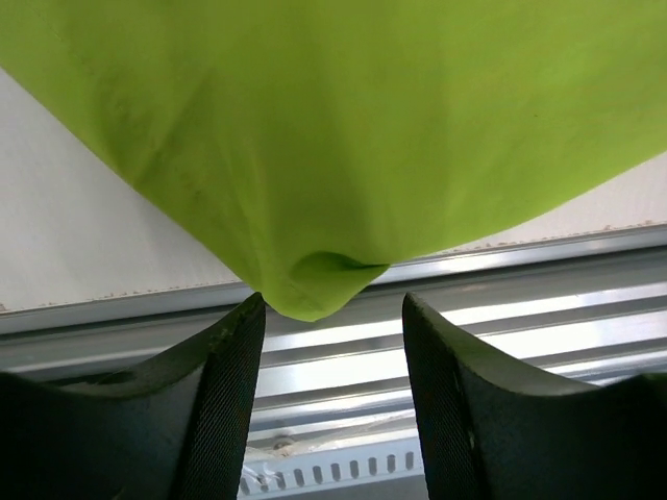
Which is closest to the camera between the spot at (240, 264) and the spot at (366, 330)? Answer in a sentence.
That would be the spot at (240, 264).

Compute the norm of the vector from the spot at (240, 264) to the spot at (156, 296). In mm, please. Tell me briefly.
Around 46 mm, point to point.

how far is it the spot at (51, 152) to the spot at (366, 330)
In mm, please. Tell me briefly.
~138 mm

Which would the camera see as farther away: the spot at (463, 464) or the spot at (156, 296)? Answer in a sentence.
It's the spot at (156, 296).

From the camera, how far is the spot at (444, 409)? In mm, please. Tell me briefly.
Roughly 92 mm.

